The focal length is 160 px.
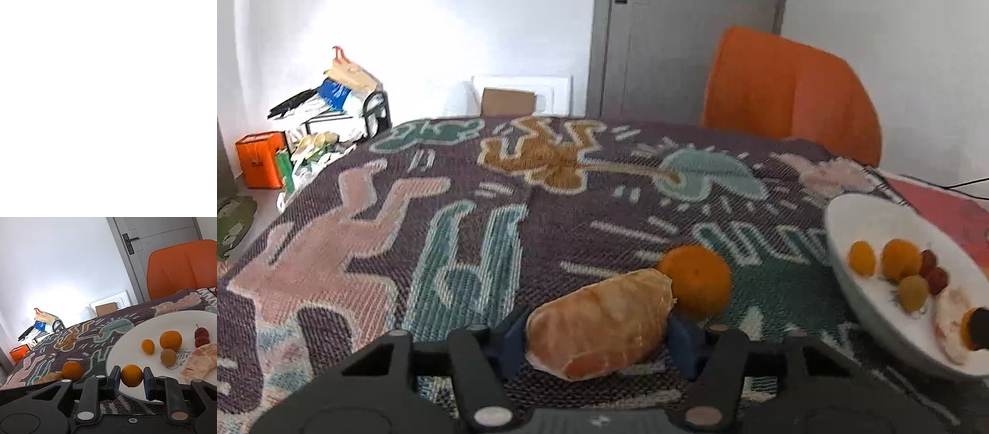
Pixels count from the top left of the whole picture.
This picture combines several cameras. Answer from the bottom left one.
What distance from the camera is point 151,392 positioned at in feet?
0.284

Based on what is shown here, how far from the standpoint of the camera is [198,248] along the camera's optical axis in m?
0.624

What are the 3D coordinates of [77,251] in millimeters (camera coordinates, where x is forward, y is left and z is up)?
(1630, 366, 815)

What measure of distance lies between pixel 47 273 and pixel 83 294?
21.86 inches

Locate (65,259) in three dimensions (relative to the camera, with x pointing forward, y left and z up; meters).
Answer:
(1.689, 0.514, 0.758)

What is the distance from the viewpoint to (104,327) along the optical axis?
45.7cm

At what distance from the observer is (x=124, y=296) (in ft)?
5.675

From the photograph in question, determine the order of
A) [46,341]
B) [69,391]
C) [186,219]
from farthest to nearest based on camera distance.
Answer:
[186,219] > [46,341] > [69,391]

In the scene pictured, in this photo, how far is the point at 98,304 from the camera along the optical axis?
183.3cm

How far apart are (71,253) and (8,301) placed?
127.1cm

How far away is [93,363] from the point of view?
325mm

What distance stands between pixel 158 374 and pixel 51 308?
1.999 meters

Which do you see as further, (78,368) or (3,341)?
(3,341)

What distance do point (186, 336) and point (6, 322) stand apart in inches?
108.07

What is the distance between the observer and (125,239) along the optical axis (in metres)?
1.473

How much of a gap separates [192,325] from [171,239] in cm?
150.1

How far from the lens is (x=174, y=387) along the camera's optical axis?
7.7 cm

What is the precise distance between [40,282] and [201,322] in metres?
2.008

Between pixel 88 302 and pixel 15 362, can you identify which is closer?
pixel 88 302

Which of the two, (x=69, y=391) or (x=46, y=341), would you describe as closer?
(x=69, y=391)

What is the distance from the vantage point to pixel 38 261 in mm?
1755

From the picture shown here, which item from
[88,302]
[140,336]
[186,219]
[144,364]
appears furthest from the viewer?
[88,302]

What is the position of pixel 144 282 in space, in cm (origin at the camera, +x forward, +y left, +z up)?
(163.6, -36.8, 46.1)
